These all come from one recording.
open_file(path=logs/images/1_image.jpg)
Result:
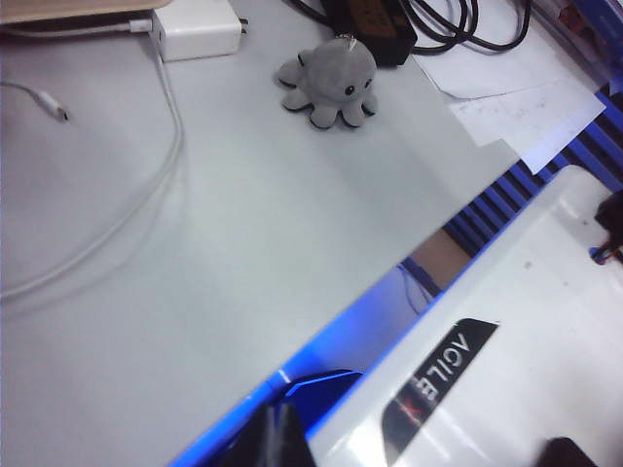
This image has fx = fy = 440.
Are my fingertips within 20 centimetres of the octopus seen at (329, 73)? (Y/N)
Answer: N.
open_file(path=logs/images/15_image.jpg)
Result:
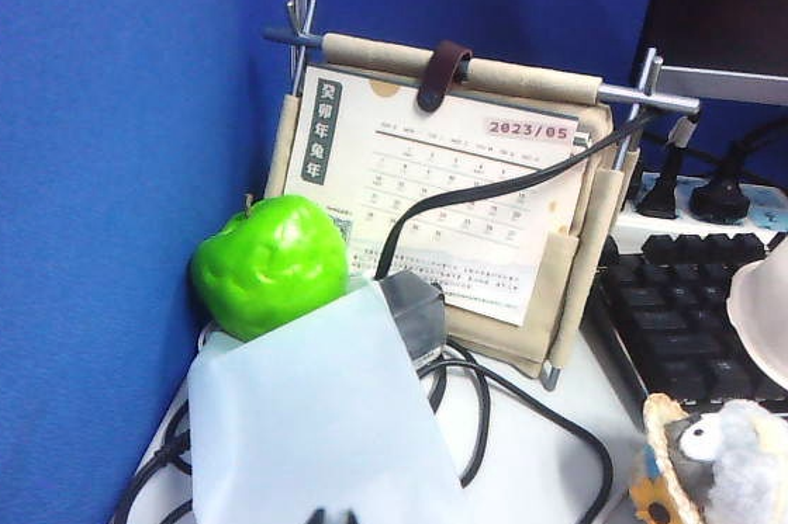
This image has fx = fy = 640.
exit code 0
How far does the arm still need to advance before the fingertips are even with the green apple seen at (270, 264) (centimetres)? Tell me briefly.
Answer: Still 20.7 centimetres.
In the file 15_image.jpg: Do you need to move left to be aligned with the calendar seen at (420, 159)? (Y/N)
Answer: N.
